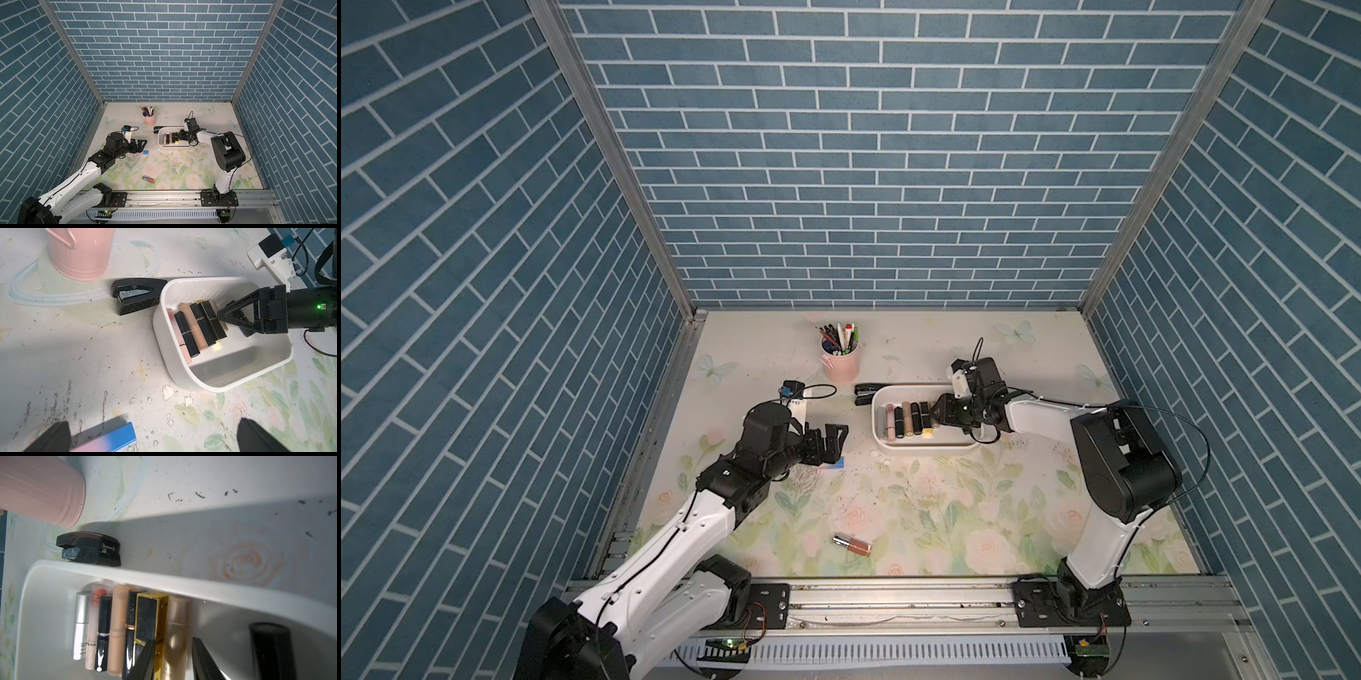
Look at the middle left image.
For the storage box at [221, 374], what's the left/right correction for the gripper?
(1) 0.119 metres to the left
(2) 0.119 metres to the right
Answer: 2
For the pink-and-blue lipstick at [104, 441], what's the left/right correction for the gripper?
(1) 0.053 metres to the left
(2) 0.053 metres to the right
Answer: 1
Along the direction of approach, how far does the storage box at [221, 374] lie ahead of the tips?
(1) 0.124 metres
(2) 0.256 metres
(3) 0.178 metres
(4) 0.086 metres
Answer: 3
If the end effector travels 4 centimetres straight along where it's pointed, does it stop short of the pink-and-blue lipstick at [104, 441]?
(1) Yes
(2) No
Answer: 1
